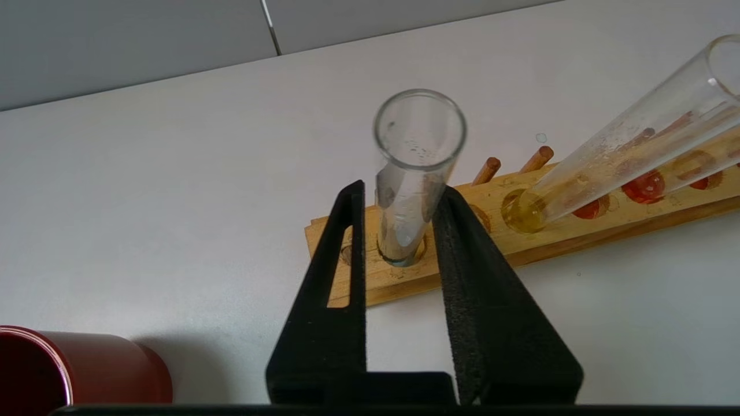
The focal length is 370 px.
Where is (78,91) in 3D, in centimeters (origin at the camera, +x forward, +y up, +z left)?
(30.8, 9.5, 24.0)

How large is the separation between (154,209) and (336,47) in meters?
0.201

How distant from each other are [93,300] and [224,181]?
0.386 ft

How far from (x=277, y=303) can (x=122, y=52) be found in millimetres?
226

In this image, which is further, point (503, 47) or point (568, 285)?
point (503, 47)

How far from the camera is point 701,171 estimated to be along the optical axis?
0.174 m

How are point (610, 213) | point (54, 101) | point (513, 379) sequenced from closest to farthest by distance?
point (513, 379) → point (610, 213) → point (54, 101)

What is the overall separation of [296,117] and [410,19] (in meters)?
0.132

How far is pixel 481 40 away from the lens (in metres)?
0.328

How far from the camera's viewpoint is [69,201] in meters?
0.278

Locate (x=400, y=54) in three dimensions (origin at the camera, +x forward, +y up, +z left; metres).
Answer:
(0.324, 0.131, -0.030)

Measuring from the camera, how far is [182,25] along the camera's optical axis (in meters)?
0.274

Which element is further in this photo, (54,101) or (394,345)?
(54,101)

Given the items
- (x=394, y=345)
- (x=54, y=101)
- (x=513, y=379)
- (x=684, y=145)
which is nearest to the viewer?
(x=513, y=379)

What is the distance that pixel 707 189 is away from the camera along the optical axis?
0.586 feet

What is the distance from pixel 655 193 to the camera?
0.175 m

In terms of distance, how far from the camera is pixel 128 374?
0.612 feet

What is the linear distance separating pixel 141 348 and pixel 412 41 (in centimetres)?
30.9

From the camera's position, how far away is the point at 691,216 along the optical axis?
0.252 m

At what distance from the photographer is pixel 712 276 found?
250 mm

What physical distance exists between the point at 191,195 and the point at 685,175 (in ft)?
0.987

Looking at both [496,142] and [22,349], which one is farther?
[496,142]

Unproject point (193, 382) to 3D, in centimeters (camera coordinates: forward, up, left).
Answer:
(23.1, -11.1, 10.8)
